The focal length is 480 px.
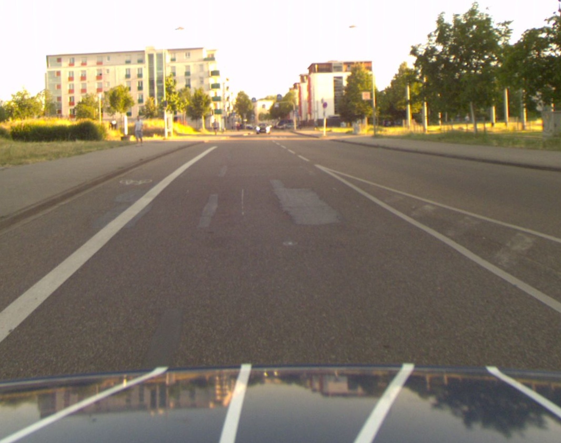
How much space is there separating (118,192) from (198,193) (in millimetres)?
1876

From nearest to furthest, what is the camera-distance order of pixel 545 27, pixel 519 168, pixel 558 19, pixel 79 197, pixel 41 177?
pixel 79 197, pixel 41 177, pixel 519 168, pixel 545 27, pixel 558 19

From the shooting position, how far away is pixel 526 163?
52.0ft

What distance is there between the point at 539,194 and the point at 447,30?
22.2 metres

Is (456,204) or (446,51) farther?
(446,51)

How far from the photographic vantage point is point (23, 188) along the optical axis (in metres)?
10.9

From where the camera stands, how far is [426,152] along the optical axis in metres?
21.2

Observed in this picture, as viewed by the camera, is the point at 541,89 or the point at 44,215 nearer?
the point at 44,215

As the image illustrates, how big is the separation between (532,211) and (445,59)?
69.2ft

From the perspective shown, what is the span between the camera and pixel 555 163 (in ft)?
50.7

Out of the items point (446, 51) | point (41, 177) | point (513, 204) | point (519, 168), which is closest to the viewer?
point (513, 204)

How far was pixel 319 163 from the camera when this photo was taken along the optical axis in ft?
55.5

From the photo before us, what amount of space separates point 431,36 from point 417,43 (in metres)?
1.14

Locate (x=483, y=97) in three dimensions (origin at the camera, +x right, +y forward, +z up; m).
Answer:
(10.90, 25.93, 6.77)

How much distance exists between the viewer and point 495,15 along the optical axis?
27.4m

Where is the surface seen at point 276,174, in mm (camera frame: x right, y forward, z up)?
(-153, 14035, 1410)

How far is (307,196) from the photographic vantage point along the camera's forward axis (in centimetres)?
1014

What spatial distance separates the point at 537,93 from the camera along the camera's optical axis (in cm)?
2150

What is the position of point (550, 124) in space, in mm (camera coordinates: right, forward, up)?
(14205, 25878, 5234)

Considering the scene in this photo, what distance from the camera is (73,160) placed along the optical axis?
1778cm

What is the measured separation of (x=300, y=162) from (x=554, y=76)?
11.9 metres

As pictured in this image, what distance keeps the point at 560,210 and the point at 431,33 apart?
2141cm

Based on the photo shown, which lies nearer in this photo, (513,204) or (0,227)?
(0,227)
